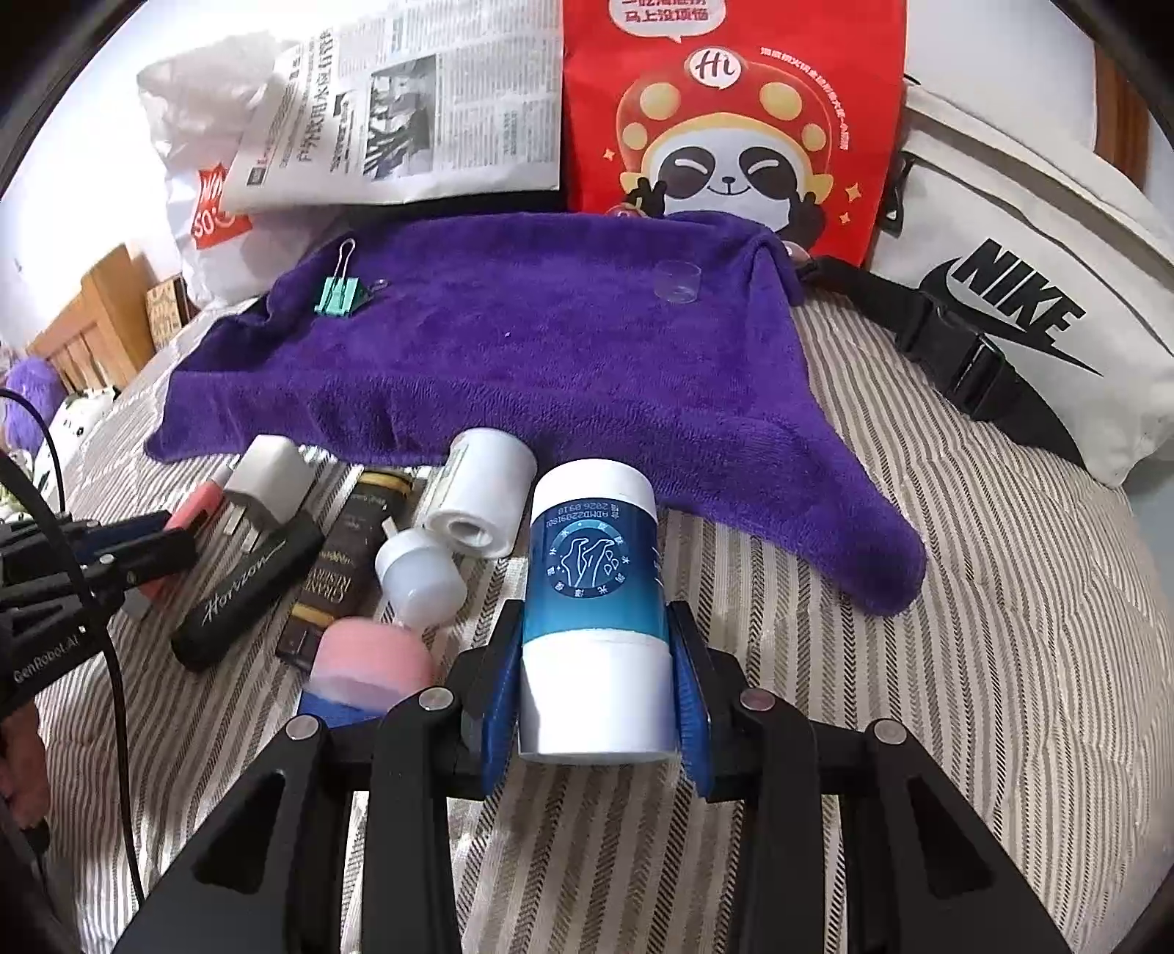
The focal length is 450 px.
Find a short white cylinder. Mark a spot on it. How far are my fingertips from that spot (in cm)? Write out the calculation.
Where the fingertips would meet: at (600, 624), depth ≈ 12.9 cm
Short white cylinder: at (596, 664), depth ≈ 8.7 cm
Forward = object depth − fingertip depth = 8.7 − 12.9 = -4.2 cm
Right of the fingertips ≈ -0.1 cm
Down from the fingertips ≈ -0.3 cm
Total distance = √(forward² + right² + down²) = √((-4.2)² + (-0.1)² + (-0.3)²) = 4.2 cm
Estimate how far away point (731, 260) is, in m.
0.248
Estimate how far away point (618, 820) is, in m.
0.092
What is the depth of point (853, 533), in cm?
12.1
